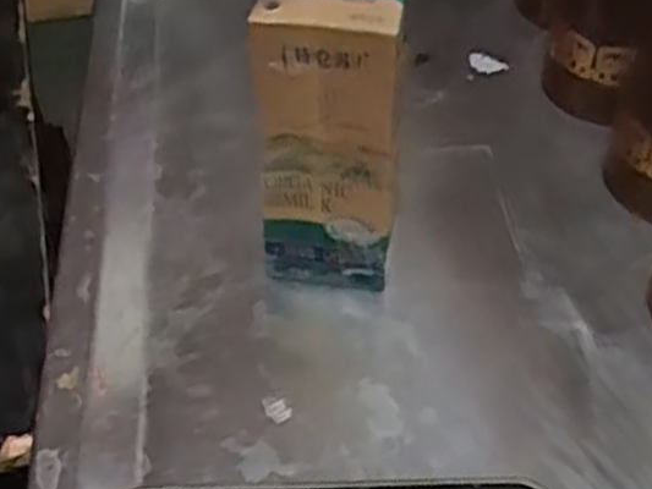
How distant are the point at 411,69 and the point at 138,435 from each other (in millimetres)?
270

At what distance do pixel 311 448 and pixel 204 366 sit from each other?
6.0 cm

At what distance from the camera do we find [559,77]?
20.20 inches

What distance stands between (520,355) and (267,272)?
4.62 inches

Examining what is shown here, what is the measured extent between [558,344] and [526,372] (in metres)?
0.021

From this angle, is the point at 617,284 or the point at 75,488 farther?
the point at 617,284

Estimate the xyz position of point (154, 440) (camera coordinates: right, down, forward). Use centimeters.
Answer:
(-6.5, 7.5, 35.8)

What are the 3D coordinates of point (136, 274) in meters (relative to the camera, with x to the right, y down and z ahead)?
(-0.085, 0.013, 0.421)

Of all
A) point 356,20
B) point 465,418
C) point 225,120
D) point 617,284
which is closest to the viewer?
point 356,20

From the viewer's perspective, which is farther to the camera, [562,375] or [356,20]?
[562,375]

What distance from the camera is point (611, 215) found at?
44.7 cm

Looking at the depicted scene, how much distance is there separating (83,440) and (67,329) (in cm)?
5.1

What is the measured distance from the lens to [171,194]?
46.5cm

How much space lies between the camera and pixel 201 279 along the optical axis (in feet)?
1.378

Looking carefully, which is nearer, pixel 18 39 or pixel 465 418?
pixel 465 418

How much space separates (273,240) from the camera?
1.342 feet

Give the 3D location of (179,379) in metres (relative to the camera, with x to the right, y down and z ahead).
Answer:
(-0.060, 0.055, 0.381)

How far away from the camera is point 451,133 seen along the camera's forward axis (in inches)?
19.38

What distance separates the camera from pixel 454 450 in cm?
35.6

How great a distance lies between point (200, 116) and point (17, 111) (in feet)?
0.818

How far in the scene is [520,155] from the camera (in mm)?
487

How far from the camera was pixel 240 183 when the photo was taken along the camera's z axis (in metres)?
0.465

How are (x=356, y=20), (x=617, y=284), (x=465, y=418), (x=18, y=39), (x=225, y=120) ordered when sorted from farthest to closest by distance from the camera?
1. (x=18, y=39)
2. (x=225, y=120)
3. (x=617, y=284)
4. (x=465, y=418)
5. (x=356, y=20)
